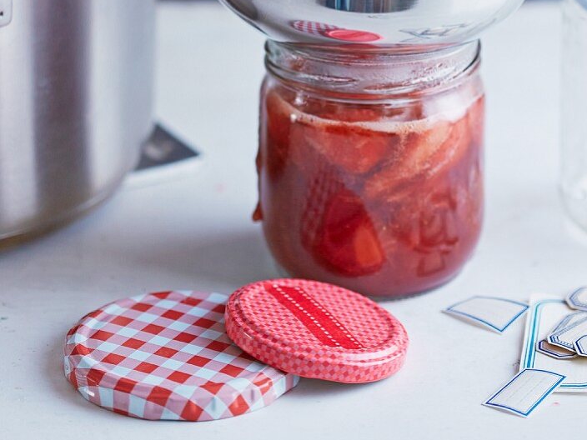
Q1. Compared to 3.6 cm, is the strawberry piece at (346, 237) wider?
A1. No

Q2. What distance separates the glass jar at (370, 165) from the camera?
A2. Estimated at 63.5 cm.

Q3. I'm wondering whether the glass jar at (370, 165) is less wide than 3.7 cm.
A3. No

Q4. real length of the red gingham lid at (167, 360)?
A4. 8.2 cm.

